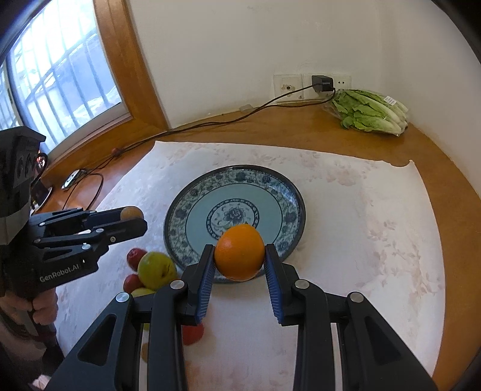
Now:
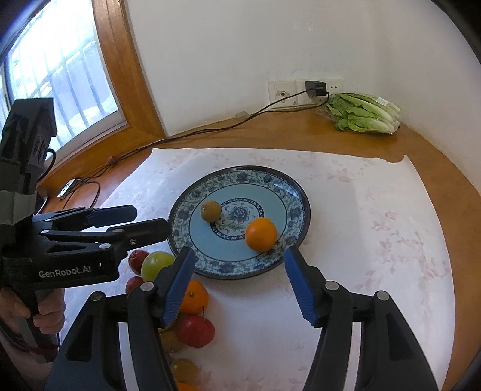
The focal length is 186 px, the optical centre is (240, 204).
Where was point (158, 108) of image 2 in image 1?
[161, 100]
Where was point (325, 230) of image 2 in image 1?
[319, 236]
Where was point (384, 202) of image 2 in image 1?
[383, 209]
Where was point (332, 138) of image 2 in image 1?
[336, 137]
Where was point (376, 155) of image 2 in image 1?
[381, 157]
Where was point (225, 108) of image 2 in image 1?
[229, 101]
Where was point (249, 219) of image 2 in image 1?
[244, 221]
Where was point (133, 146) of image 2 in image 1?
[136, 138]
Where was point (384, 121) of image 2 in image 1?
[391, 121]
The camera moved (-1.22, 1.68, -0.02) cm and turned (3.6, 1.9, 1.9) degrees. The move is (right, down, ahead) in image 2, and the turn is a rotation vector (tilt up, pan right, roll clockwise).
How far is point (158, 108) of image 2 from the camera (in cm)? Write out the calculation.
In image 1: (161, 100)
Lens distortion: too large to triangulate
Depth by eye ≈ 44.4 cm
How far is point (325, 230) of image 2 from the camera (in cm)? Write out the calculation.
In image 1: (319, 236)
Lens distortion: too large to triangulate
Depth by eye ≈ 19.9 cm
